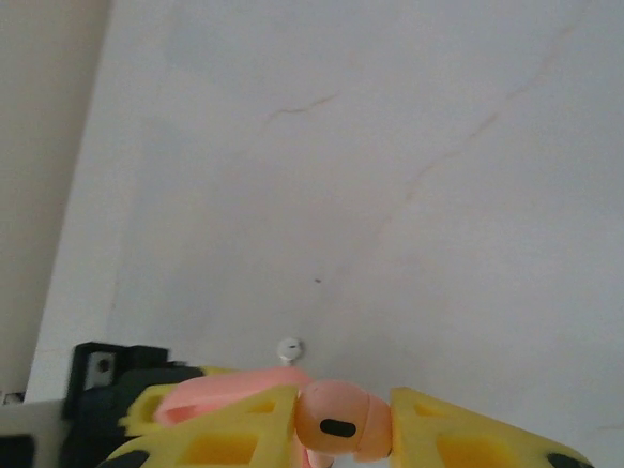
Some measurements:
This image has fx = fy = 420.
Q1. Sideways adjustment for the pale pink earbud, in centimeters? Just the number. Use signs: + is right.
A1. -0.1

